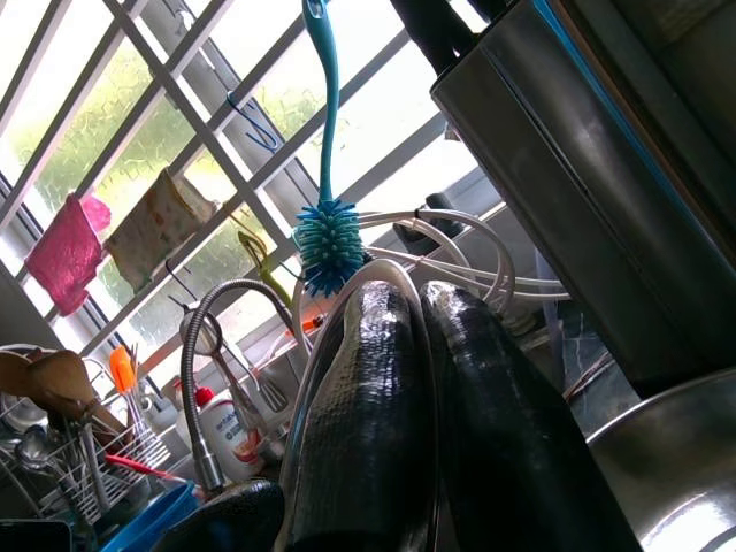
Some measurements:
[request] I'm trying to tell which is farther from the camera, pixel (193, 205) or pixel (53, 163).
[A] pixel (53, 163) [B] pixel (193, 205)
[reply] A
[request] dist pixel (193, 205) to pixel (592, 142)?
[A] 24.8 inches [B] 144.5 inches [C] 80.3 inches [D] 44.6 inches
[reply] A
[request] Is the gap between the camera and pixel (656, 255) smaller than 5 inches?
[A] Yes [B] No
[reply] B
